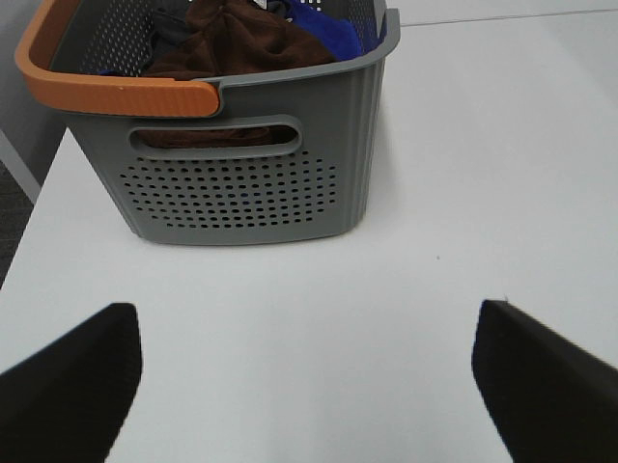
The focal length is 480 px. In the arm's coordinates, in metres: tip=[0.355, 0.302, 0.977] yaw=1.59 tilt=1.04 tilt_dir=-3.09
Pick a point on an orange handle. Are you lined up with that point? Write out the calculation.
Orange handle: pixel (116, 95)
Going straight down, the gripper lands: below the image
Error right in the image ≈ -0.121 m
Error up in the image ≈ 0.192 m
Image right, in the arm's axes = (cos(yaw), sin(yaw)) = (cos(1.59), sin(1.59)) = (-0.019, 1.000)
Image up, in the arm's axes = (-sin(yaw), cos(yaw)) = (-1.000, -0.019)
Move = error right · image right + error up · image up = -0.121 · (-0.019, 1.000) + 0.192 · (-1.000, -0.019) = (-0.190, -0.125) m
Target = tip + move = (0.355, 0.302) + (-0.190, -0.125) = (0.165, 0.177) m
Length of the move = √((-0.190)² + (-0.125)²) = 0.227 m
Lined up (within 0.02 m)? 0.227 ≥ 0.02, so no
